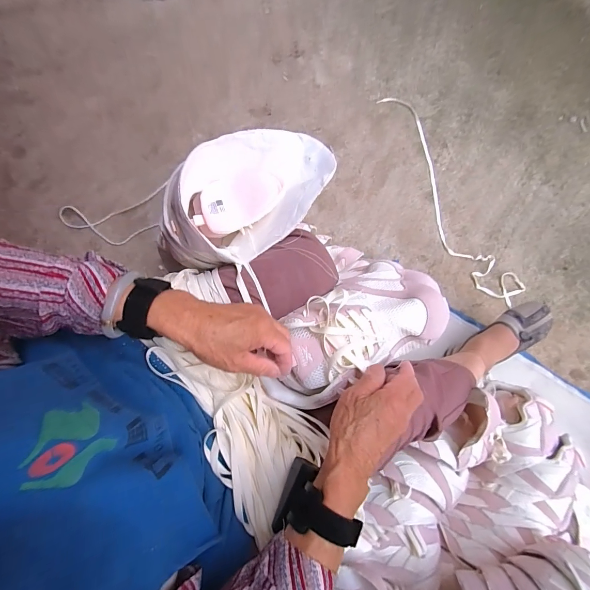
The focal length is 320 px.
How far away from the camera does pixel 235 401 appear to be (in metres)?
0.388

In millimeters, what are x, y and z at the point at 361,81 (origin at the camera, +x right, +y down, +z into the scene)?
(203, -646, 980)

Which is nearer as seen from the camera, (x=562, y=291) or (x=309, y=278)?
(x=309, y=278)

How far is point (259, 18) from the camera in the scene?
41.32 inches

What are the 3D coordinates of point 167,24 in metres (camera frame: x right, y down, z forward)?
(-0.418, -0.884, 1.058)

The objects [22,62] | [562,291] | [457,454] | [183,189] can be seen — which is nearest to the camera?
[183,189]

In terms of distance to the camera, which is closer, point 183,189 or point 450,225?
point 183,189

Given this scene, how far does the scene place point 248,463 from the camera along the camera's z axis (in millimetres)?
365

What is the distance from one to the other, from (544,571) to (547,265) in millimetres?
683

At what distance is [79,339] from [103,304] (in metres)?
0.102

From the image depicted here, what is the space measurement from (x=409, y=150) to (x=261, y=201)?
67.0cm

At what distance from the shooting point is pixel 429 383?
17.41 inches

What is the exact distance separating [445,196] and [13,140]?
1224mm

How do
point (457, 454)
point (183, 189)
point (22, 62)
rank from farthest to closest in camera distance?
point (22, 62)
point (457, 454)
point (183, 189)

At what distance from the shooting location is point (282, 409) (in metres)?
0.405

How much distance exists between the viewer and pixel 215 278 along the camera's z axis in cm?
40.9

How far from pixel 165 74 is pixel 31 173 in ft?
1.587

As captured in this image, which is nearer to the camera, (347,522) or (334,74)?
(347,522)

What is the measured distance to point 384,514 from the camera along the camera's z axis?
555 mm

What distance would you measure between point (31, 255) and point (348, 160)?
0.814m

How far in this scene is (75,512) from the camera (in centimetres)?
21.7

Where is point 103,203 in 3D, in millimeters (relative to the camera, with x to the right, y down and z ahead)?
(-525, -251, 884)

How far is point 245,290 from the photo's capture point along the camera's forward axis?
398 mm
